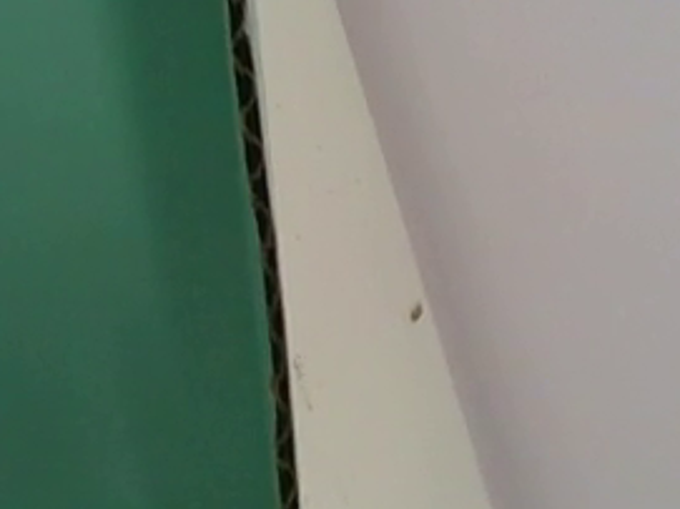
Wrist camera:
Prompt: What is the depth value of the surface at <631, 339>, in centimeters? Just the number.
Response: 44.6

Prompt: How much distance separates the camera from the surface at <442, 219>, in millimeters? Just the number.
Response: 466

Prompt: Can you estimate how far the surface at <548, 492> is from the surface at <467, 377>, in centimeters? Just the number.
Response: 6.9

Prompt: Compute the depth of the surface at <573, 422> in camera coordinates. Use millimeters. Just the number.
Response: 472

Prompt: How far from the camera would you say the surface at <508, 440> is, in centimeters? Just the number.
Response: 49.2

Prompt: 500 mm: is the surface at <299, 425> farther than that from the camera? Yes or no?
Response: no

